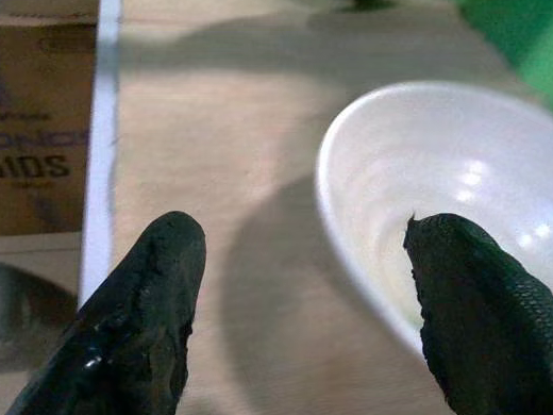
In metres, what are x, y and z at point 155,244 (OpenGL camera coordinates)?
(-0.023, -0.007, -0.081)

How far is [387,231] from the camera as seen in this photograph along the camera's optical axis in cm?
21.8

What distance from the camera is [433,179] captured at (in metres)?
0.230

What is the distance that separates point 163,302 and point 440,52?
365mm

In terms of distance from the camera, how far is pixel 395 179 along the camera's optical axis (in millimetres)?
225

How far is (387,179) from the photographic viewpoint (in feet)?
0.732

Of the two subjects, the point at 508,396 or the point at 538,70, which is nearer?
the point at 508,396

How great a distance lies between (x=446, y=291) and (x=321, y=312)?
0.393 ft

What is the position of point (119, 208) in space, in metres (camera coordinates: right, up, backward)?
(-0.080, 0.000, -0.220)

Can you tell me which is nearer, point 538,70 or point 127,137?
point 127,137

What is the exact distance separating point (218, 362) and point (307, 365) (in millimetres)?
37

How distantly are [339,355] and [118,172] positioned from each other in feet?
0.488

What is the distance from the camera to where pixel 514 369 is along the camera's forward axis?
62 mm

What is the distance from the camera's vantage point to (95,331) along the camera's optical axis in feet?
0.202

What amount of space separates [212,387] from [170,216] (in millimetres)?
105

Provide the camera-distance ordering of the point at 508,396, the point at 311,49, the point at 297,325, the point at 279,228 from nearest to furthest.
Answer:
1. the point at 508,396
2. the point at 297,325
3. the point at 279,228
4. the point at 311,49

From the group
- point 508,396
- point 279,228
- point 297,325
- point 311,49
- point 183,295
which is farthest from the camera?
point 311,49

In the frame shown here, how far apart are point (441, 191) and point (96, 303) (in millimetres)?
203

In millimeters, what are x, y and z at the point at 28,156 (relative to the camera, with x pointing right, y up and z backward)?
(-441, 90, -757)

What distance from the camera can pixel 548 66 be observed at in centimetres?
33.1

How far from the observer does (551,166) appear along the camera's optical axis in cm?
21.0

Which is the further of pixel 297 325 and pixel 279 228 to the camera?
pixel 279 228

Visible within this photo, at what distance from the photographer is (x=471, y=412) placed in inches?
2.90
